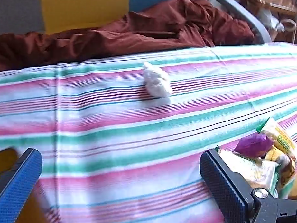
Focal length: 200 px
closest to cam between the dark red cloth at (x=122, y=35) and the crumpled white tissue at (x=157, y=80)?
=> That would be the crumpled white tissue.
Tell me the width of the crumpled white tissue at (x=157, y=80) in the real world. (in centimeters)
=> Something like 4.3 cm.
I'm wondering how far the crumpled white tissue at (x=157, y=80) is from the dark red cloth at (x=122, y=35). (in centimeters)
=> roughly 15.1 cm
